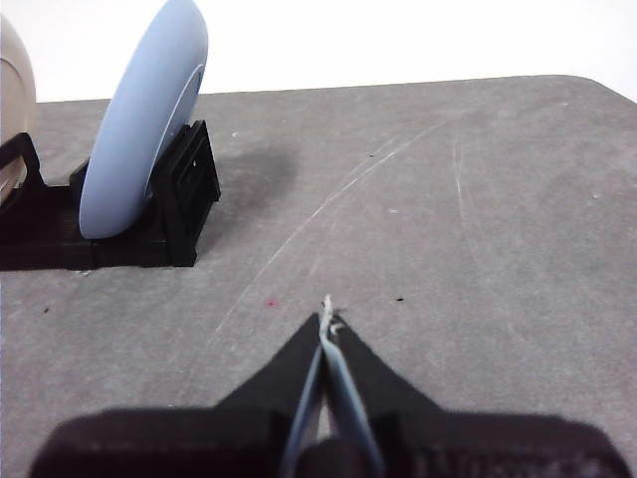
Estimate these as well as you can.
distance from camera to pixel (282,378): 0.089 meters
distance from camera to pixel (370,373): 0.092 meters
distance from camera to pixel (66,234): 0.389 meters
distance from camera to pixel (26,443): 0.232 meters
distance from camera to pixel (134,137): 0.268 meters
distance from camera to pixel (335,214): 0.410 meters
